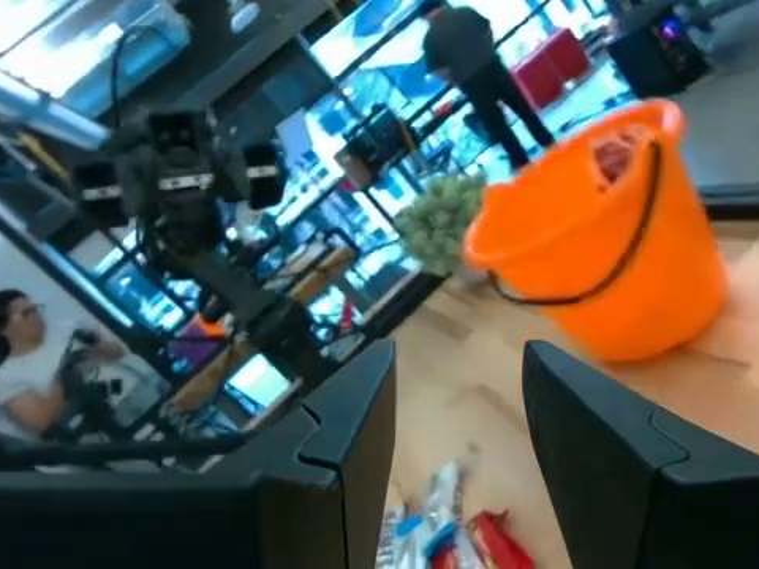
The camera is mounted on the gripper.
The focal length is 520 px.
Q1. In the approach direction, what's the distance between the fingertips and the red packet at pixel (506, 547) in inches? Reply in plain English.
A1. The axial distance from the jaws to the red packet at pixel (506, 547) is 5.0 inches.

Q2. The orange pail within 4 inches of the fingers' ends?
A2. No.

Q3. vertical offset of the red packet at pixel (506, 547) from the tool axis in the end effector's frame in inches? Reply in plain English.
A3. On the wrist cam picture, the red packet at pixel (506, 547) is away from where the fingers aim, vertically, by 7.6 inches down.

Q4. gripper to the red packet at pixel (506, 547): go left or go right? Reply in plain English.
A4. Relative to my fingers, the red packet at pixel (506, 547) is on my right.

